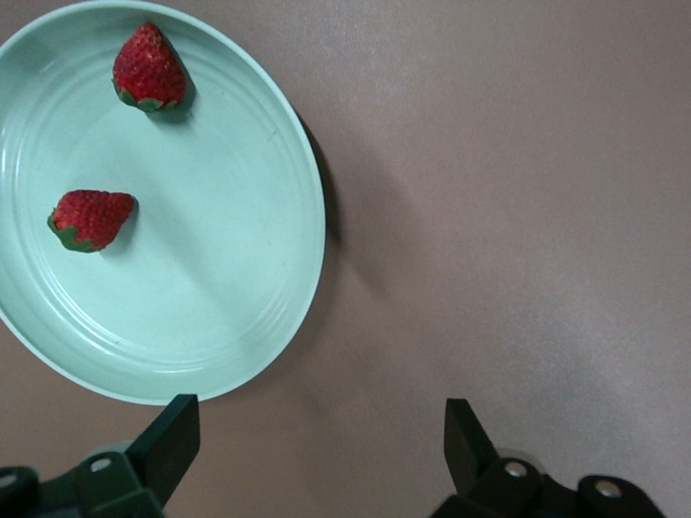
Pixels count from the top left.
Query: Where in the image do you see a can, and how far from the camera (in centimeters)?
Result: Can't see any can.
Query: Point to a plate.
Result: (271, 323)
